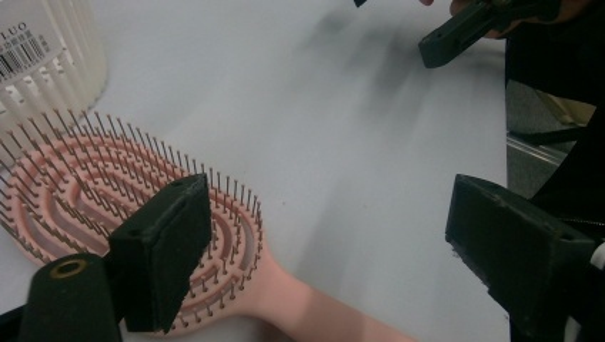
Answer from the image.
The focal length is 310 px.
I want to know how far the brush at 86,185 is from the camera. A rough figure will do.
About 15 centimetres from the camera.

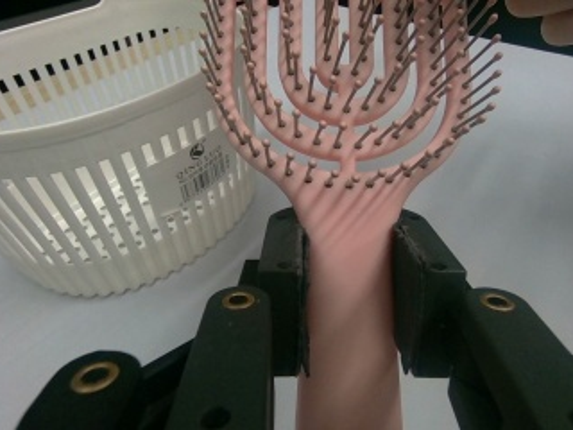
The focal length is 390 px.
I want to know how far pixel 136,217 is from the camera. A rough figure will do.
About 17 centimetres from the camera.

